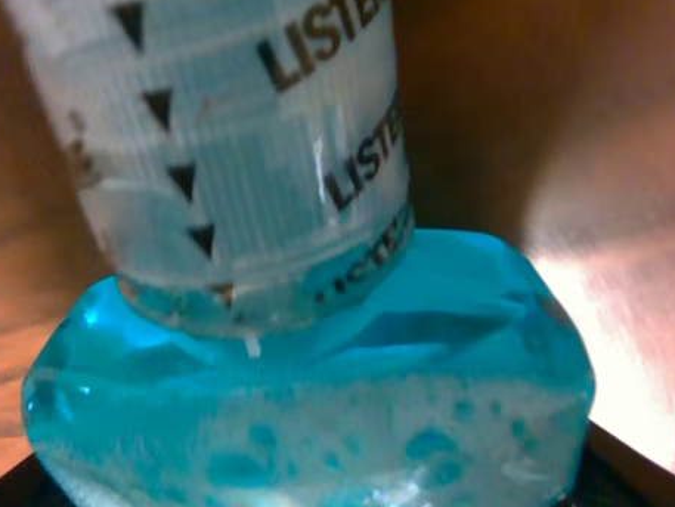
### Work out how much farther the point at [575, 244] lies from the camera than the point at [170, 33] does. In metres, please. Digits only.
0.030

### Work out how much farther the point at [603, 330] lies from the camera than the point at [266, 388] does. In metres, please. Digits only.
0.032

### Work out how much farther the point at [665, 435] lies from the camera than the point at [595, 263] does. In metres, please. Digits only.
0.022

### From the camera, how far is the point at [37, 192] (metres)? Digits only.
0.073

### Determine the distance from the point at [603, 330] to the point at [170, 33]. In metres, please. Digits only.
0.082

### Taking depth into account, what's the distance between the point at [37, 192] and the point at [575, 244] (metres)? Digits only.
0.085

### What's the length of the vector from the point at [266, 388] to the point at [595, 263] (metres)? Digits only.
0.056

